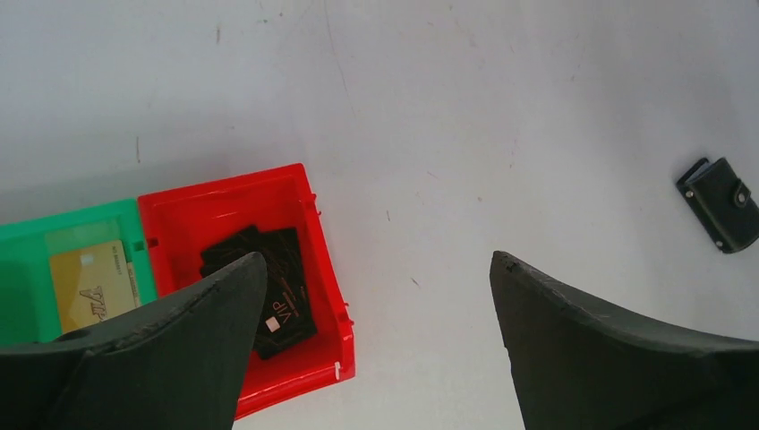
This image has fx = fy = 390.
Q: In the camera image, does the tan credit card at (x=93, y=284) fail to be on the gripper's right?
A: Yes
Q: If I pad the canvas so the red tray at (x=193, y=215) ends up centred, which side needs the extra padding, left or right?
A: Left
Q: If someone said the camera shows the tan credit card at (x=93, y=284) on the gripper's right, would you agree or disagree?
A: Disagree
